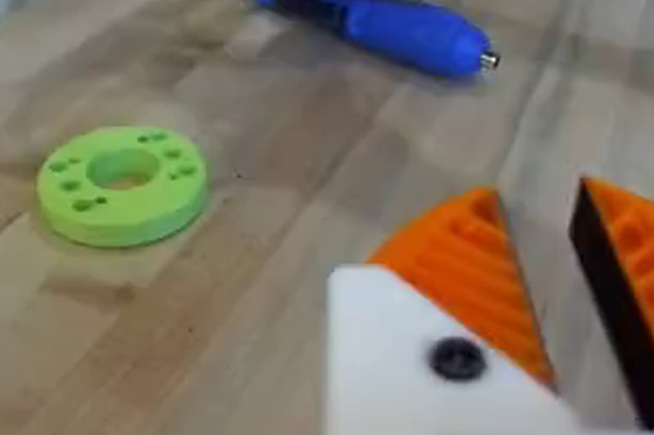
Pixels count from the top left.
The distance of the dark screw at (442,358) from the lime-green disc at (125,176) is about 378 millimeters.
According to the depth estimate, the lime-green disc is 444 millimeters from the camera.
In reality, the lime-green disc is 88 millimeters wide.
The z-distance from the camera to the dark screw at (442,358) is 93 millimeters.
